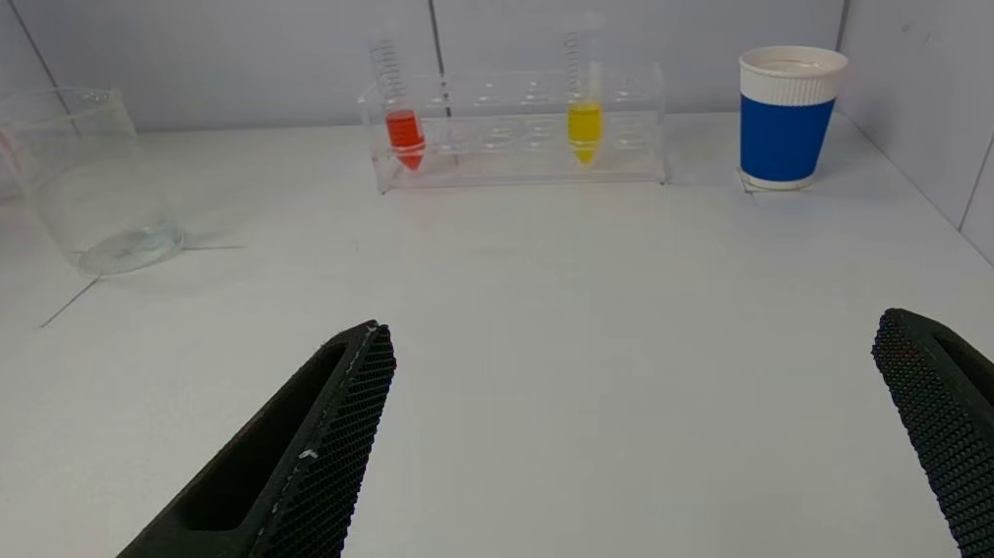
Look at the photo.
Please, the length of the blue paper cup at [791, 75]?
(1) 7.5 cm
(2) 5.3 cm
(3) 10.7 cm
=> (3)
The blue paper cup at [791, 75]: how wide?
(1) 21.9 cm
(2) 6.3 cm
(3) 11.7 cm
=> (2)
